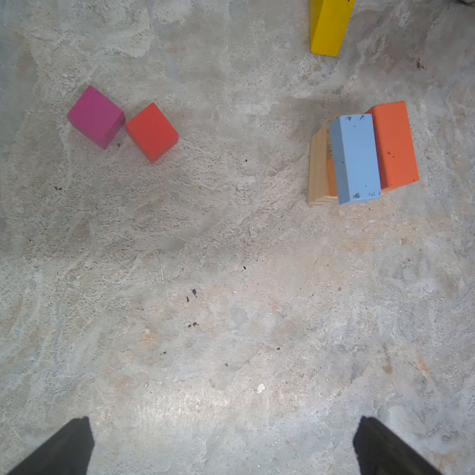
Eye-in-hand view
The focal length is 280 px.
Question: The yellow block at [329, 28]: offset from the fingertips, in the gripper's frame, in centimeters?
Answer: right by 10.1cm, up by 15.6cm, forward by 26.3cm

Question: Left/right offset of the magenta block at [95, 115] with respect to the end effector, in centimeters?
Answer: left by 9.5cm

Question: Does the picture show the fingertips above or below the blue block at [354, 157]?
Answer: below

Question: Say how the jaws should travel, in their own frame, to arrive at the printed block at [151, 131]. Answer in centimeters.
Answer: left by 5.5cm, up by 7.9cm, forward by 18.9cm

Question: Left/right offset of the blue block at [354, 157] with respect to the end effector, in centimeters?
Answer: right by 10.3cm

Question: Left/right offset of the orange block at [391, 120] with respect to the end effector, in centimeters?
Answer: right by 13.5cm

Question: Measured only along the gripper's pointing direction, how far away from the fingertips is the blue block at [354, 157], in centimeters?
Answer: ~16.7cm

